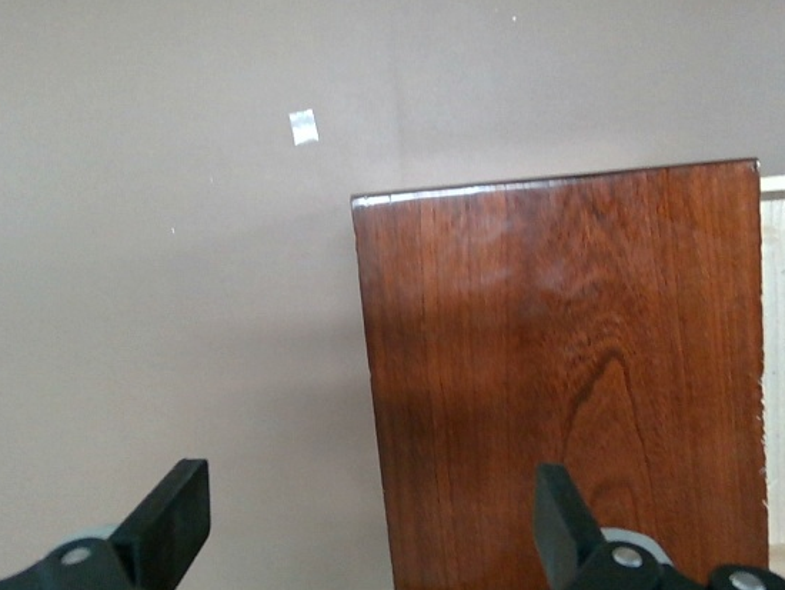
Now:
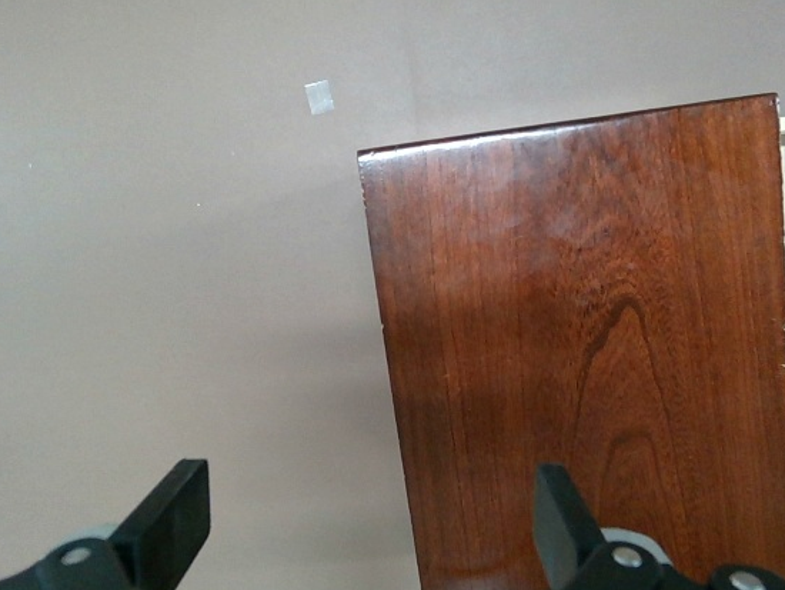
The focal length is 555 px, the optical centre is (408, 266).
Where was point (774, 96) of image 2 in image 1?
[755, 161]
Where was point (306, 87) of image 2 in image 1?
[290, 117]
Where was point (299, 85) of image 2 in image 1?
[282, 113]
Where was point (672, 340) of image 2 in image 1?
[655, 393]
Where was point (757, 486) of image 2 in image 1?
[730, 535]
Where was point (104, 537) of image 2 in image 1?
on the gripper
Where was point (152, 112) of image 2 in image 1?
[128, 133]
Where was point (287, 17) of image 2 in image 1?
[273, 45]
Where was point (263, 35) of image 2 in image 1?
[248, 61]
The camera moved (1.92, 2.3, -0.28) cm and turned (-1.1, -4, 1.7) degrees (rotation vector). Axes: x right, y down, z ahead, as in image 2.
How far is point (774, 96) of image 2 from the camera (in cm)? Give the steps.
In image 1: (755, 161)
Lens distortion: small
Without the rotation = (755, 161) rotated by (1.1, 4, -1.7) degrees = (809, 133)
Shift in y = 133 − 96 = 37 px
Pixels from centre = 133 − 266 = -133 px
Depth = (focal length × move down − pixels from centre × move ahead) / shift = (555 × 2.3 − (-133) × (-0.28)) / 37 = (1276.5 − 37.24) / 37 = 1239.26 / 37 = 33.5 cm
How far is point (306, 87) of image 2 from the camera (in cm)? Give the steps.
In image 1: (290, 117)
Lens distortion: small
Without the rotation = (290, 117) rotated by (1.1, 4, -1.7) degrees = (325, 110)
Shift in y = 110 − 87 = 23 px
Pixels from centre = 110 − 266 = -156 px
Depth = (focal length × move down − pixels from centre × move ahead) / shift = (555 × 2.3 − (-156) × (-0.28)) / 23 = (1276.5 − 43.68) / 23 = 1232.82 / 23 = 53.6 cm
